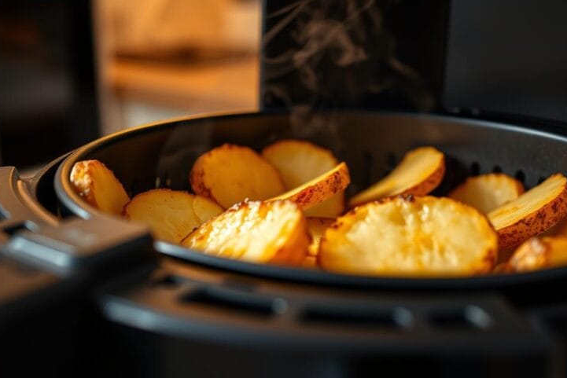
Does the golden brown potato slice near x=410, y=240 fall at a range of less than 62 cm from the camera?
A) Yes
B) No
A
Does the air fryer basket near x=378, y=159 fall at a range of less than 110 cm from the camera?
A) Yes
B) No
A
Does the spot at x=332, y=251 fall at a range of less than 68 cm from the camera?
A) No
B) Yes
B
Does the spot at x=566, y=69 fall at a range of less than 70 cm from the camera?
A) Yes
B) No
A
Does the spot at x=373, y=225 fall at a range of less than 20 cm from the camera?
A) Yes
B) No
B
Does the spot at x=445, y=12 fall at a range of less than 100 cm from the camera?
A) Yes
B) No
A
